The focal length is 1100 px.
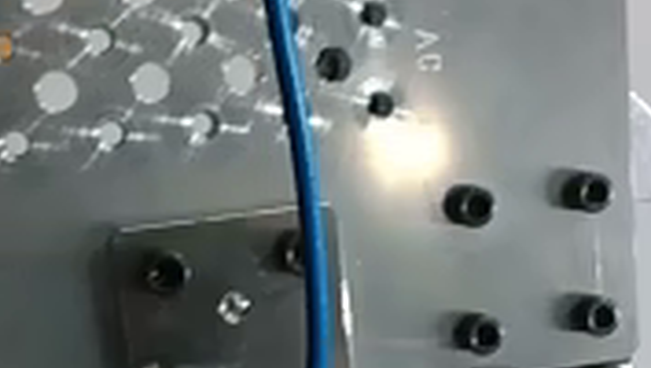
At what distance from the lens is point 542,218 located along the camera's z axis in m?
0.263

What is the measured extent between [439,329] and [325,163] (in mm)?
48

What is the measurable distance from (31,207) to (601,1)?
13.8 cm

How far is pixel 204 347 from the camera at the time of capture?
24.1cm

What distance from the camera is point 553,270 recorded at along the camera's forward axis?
265mm

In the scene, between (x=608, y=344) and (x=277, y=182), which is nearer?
(x=277, y=182)

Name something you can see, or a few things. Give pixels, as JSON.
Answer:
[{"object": "cable", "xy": [288, 86]}]

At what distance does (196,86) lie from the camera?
0.795ft

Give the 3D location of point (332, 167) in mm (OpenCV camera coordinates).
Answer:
(2, -4, 251)

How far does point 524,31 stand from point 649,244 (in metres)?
0.071

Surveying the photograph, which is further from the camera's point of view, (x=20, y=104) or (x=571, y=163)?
(x=571, y=163)

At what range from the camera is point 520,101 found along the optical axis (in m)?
0.260

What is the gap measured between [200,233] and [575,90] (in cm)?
9.5

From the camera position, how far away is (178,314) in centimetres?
23.9

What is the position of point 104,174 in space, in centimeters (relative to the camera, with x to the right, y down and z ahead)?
(-4.7, -0.2, 23.9)

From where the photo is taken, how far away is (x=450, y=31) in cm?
25.5

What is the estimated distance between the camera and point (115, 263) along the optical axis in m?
0.238
